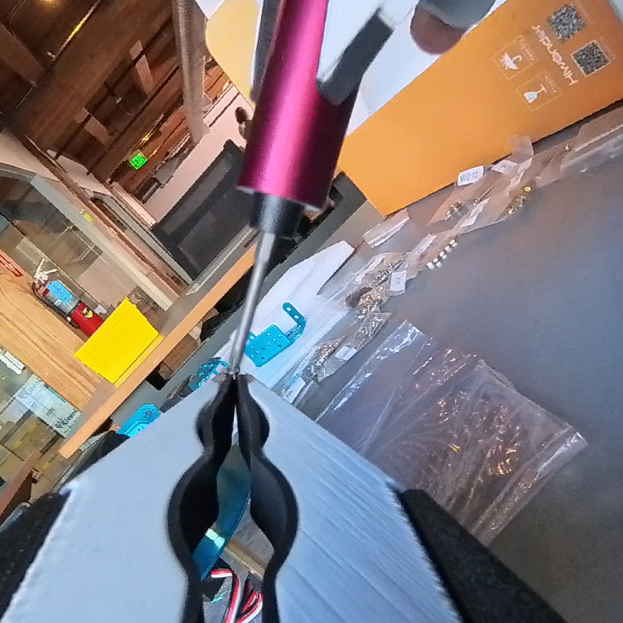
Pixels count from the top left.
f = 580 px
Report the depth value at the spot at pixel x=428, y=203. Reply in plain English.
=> The spot at pixel x=428, y=203 appears at a camera distance of 0.55 m.
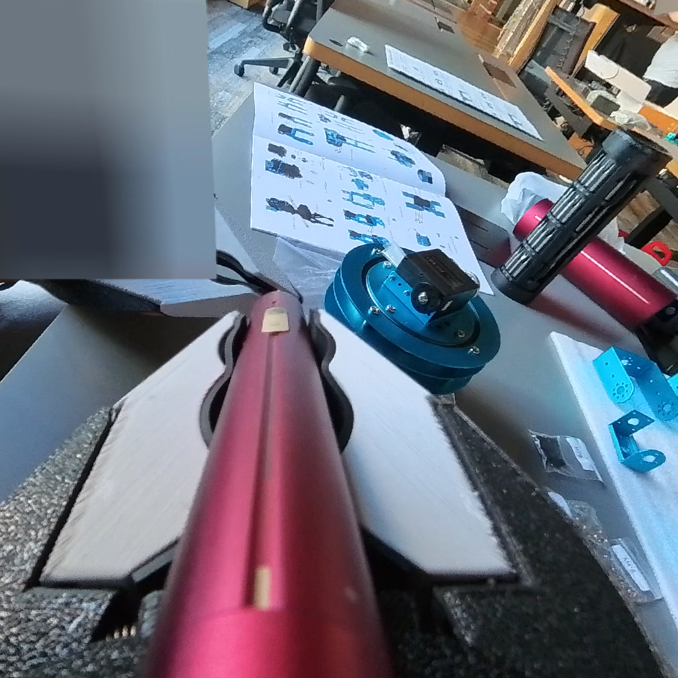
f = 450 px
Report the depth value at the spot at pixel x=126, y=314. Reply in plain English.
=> The spot at pixel x=126, y=314 appears at a camera distance of 0.30 m.
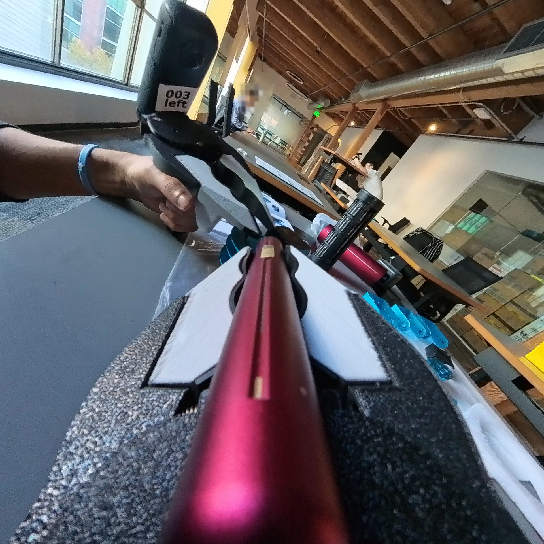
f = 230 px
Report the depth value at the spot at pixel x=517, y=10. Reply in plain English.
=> The spot at pixel x=517, y=10 appears at a camera distance of 2.53 m.
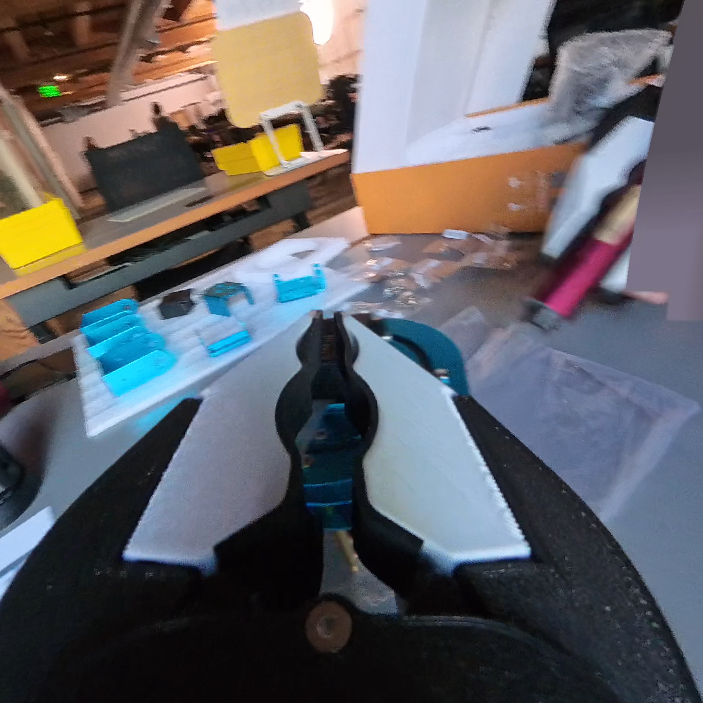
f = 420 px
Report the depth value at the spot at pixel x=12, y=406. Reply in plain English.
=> The spot at pixel x=12, y=406 appears at a camera distance of 0.44 m.
